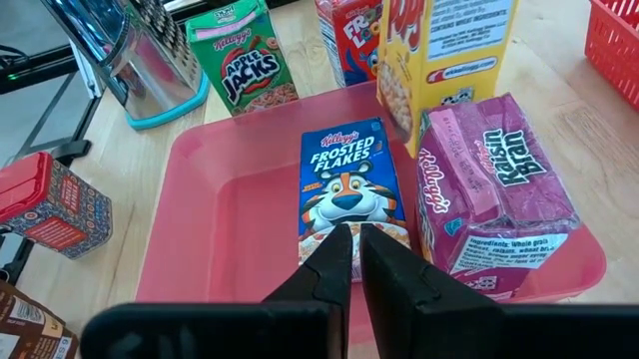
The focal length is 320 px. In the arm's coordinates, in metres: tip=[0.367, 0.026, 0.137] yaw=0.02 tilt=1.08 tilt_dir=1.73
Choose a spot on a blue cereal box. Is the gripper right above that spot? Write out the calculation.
Blue cereal box: at (349, 189)
Where the gripper would land: (390, 339)
Offset right in the picture ≈ -0.012 m
Offset up in the picture ≈ 0.088 m
Picture right, in the arm's axes = (cos(yaw), sin(yaw)) = (cos(0.02), sin(0.02)) = (1.000, 0.020)
Picture up, in the arm's axes = (-sin(yaw), cos(yaw)) = (-0.020, 1.000)
Move = offset right * picture right + offset up * picture up = -0.012 * (1.000, 0.020) + 0.088 * (-0.020, 1.000) = (-0.014, 0.088) m
New position = tip + move = (0.367, 0.026) + (-0.014, 0.088) = (0.353, 0.114) m
Distance to move = sqrt((-0.014)^2 + 0.088^2) = 0.089 m
Lined up (within 0.02 m)? 0.089 >= 0.02, so no
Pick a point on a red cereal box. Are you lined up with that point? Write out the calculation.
Red cereal box: at (349, 16)
Where the gripper would land: (390, 339)
Offset right in the picture ≈ 0.009 m (measured in the arm's xy plane; from this camera angle, the point appears left of the landing spot)
Offset up in the picture ≈ 0.200 m
Picture right, in the arm's axes = (cos(yaw), sin(yaw)) = (cos(0.02), sin(0.02)) = (1.000, 0.020)
Picture up, in the arm's axes = (-sin(yaw), cos(yaw)) = (-0.020, 1.000)
Move = offset right * picture right + offset up * picture up = 0.009 * (1.000, 0.020) + 0.200 * (-0.020, 1.000) = (0.005, 0.200) m
New position = tip + move = (0.367, 0.026) + (0.005, 0.200) = (0.372, 0.226) m
Distance to move = sqrt(0.005^2 + 0.200^2) = 0.200 m
Lined up (within 0.02 m)? 0.200 >= 0.02, so no
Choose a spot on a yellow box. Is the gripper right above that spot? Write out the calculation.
Yellow box: at (442, 35)
Where the gripper would land: (390, 339)
Offset right in the picture ≈ 0.050 m
Offset up in the picture ≈ 0.084 m
Picture right, in the arm's axes = (cos(yaw), sin(yaw)) = (cos(0.02), sin(0.02)) = (1.000, 0.020)
Picture up, in the arm's axes = (-sin(yaw), cos(yaw)) = (-0.020, 1.000)
Move = offset right * picture right + offset up * picture up = 0.050 * (1.000, 0.020) + 0.084 * (-0.020, 1.000) = (0.048, 0.085) m
New position = tip + move = (0.367, 0.026) + (0.048, 0.085) = (0.415, 0.111) m
Distance to move = sqrt(0.048^2 + 0.085^2) = 0.098 m
Lined up (within 0.02 m)? 0.098 >= 0.02, so no
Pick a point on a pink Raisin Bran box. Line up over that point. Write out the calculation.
Pink Raisin Bran box: at (497, 215)
Where the gripper would land: (390, 339)
Offset right in the picture ≈ 0.052 m
Offset up in the picture ≈ 0.011 m
Picture right, in the arm's axes = (cos(yaw), sin(yaw)) = (cos(0.02), sin(0.02)) = (1.000, 0.020)
Picture up, in the arm's axes = (-sin(yaw), cos(yaw)) = (-0.020, 1.000)
Move = offset right * picture right + offset up * picture up = 0.052 * (1.000, 0.020) + 0.011 * (-0.020, 1.000) = (0.052, 0.012) m
New position = tip + move = (0.367, 0.026) + (0.052, 0.012) = (0.419, 0.038) m
Distance to move = sqrt(0.052^2 + 0.012^2) = 0.053 m
Lined up to begin with (within 0.02 m)? 0.053 >= 0.02, so no
